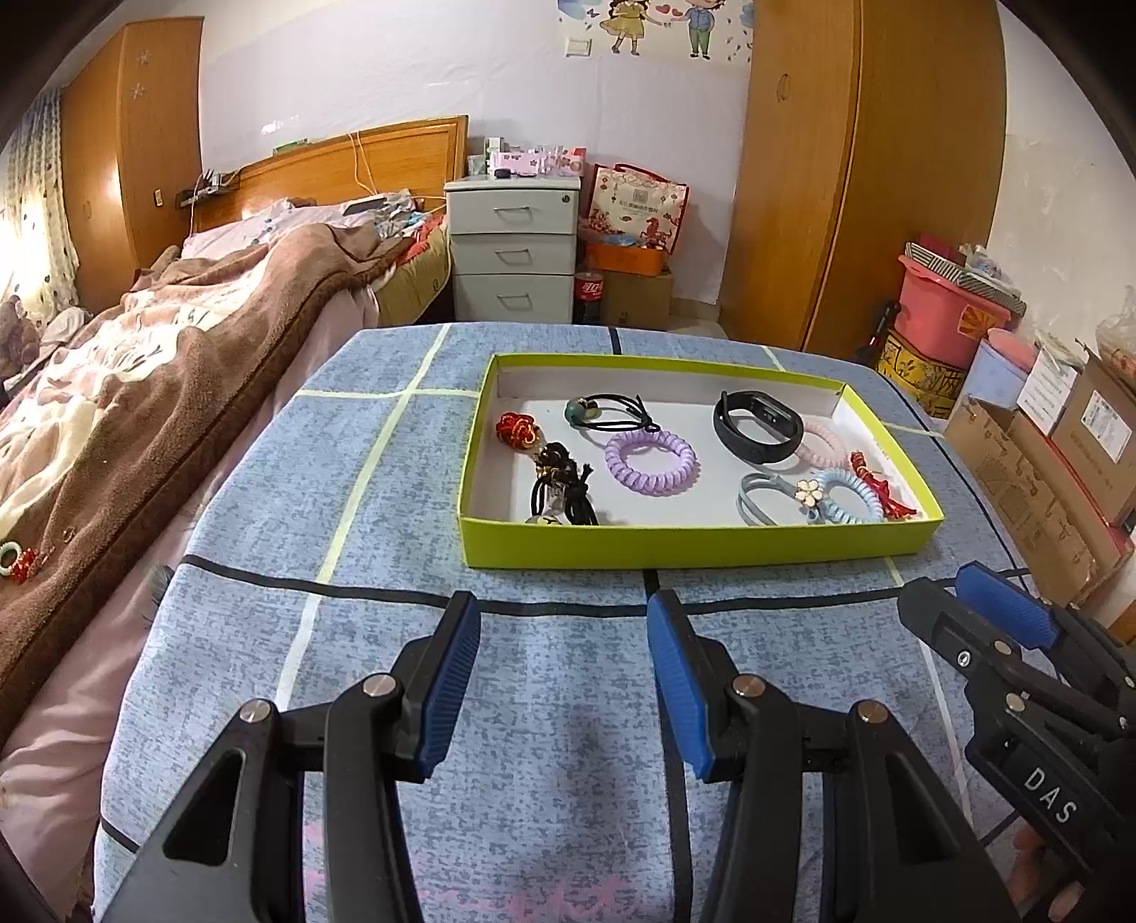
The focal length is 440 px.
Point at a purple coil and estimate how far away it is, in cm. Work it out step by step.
Location: (640, 482)
Endpoints: (607, 461), (695, 464)
Size in the image = √((695 − 607)² + (464 − 461)²) = 88 px
True size ≈ 5.1 cm
Depth = focal length × true size / size in the image = 440 × 5.1 / 88 = 25.5 cm
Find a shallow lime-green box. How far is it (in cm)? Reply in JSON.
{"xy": [680, 392], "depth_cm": 29.9}
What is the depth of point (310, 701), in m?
0.14
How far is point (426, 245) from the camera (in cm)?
109.7
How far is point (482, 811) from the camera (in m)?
0.12
